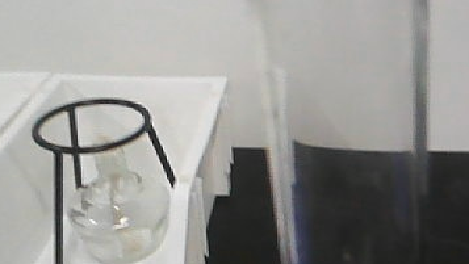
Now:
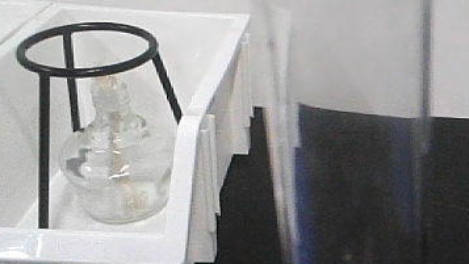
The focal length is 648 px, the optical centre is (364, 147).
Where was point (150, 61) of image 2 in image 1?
[145, 133]
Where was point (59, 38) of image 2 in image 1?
[65, 115]
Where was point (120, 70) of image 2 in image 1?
[120, 144]
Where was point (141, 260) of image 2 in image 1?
out of view
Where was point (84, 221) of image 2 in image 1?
out of view
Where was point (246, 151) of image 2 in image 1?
[227, 193]
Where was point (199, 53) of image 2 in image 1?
[182, 110]
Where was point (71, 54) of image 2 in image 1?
[75, 128]
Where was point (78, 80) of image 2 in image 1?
[82, 153]
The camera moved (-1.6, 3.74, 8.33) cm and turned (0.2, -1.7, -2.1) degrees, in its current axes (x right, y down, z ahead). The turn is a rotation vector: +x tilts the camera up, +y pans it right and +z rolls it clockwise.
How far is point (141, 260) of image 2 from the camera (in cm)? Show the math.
Same point in image 1: out of view, so can't triangulate
Depth ≈ 34.2 cm
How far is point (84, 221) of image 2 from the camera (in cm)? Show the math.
Same point in image 1: out of view, so can't triangulate
Depth ≈ 43.4 cm
